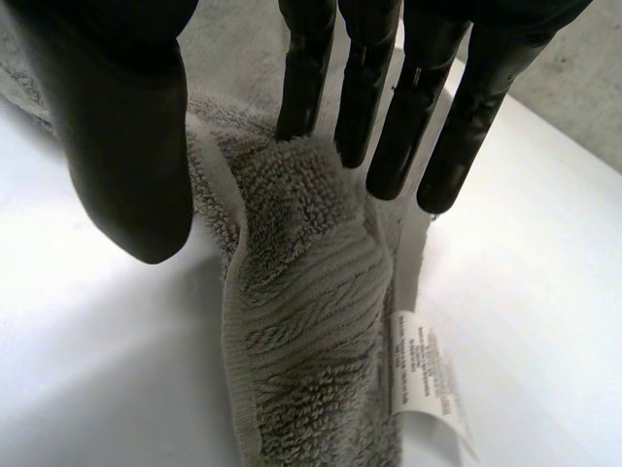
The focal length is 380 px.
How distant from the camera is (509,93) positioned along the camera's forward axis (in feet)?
2.048

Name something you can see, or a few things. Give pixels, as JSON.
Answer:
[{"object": "white label", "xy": [428, 374]}]

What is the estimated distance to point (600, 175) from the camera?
1.727 ft

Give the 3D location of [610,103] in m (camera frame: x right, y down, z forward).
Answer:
(0.437, -0.183, 0.547)

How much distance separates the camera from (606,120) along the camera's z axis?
556mm

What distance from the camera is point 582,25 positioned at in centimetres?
53.9

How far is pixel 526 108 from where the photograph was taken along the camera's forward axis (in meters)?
0.604

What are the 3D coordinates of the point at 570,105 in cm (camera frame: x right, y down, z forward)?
(40.0, -19.0, 57.8)

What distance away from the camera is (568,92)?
0.574 meters

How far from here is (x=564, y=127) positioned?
59.2 centimetres

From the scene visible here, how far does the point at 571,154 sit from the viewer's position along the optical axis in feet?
1.768
